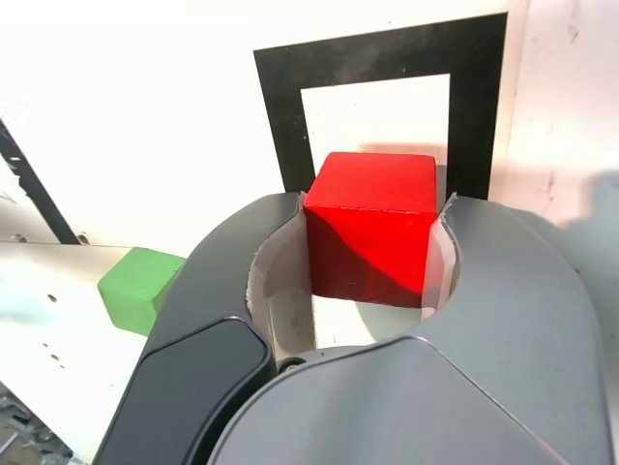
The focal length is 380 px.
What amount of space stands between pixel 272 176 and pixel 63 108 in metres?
0.123

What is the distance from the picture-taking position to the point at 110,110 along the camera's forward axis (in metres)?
0.198

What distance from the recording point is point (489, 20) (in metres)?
0.132

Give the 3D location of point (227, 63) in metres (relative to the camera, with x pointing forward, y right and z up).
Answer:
(0.166, -0.035, 0.075)

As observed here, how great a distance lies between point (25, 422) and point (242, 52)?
3545 millimetres

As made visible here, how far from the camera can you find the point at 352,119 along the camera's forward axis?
16.6 centimetres

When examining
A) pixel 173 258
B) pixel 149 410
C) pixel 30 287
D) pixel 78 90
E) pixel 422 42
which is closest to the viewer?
pixel 149 410

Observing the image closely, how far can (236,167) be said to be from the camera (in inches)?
7.76

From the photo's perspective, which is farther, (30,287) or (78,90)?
(30,287)

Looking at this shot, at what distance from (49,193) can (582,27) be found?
29.6 cm

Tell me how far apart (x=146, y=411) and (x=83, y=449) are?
695 mm

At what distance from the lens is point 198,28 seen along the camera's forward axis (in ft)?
0.529

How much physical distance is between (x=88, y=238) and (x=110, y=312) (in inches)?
2.43

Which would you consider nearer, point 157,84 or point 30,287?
point 157,84

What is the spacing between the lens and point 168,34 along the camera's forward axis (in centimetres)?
16.6

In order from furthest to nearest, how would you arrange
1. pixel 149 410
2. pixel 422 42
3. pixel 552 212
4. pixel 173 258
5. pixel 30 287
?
pixel 30 287 → pixel 173 258 → pixel 552 212 → pixel 422 42 → pixel 149 410

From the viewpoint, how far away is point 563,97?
0.139 metres

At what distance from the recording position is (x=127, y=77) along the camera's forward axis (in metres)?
0.184

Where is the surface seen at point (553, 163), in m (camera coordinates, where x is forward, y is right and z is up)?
(0.153, 0.101, 0.029)

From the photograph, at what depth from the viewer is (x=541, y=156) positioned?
0.503 ft

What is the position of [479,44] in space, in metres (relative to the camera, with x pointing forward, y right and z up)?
(0.137, 0.063, 0.069)

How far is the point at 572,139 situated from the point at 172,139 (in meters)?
0.183

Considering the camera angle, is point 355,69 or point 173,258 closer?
point 355,69
